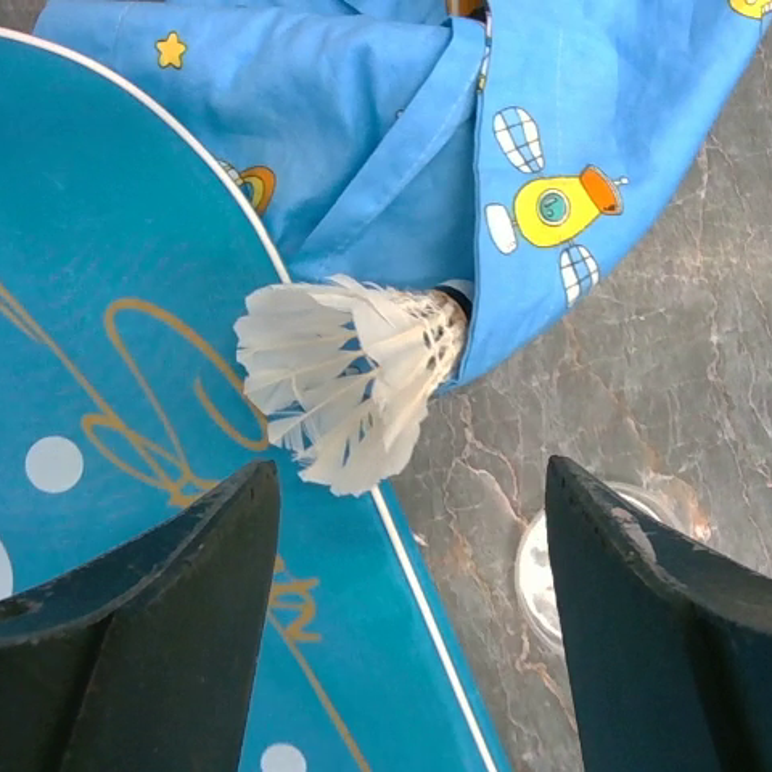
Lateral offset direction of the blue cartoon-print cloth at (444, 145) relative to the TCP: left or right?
Right
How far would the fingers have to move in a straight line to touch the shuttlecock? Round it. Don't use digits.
Eight centimetres
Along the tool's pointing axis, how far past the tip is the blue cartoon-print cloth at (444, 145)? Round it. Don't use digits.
Thirteen centimetres
